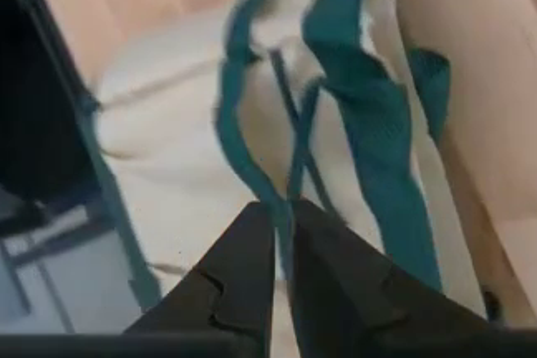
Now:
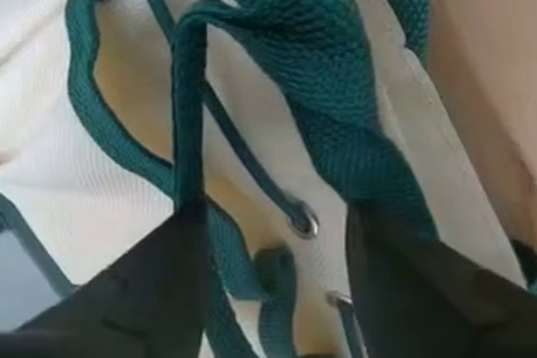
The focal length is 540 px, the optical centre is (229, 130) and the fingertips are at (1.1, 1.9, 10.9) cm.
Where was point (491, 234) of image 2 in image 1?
[465, 263]
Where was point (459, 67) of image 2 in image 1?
[453, 150]
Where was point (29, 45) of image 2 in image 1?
[176, 84]
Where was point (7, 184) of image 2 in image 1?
[125, 175]
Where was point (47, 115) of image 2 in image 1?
[177, 132]
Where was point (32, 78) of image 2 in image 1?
[172, 106]
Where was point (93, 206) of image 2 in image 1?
[187, 202]
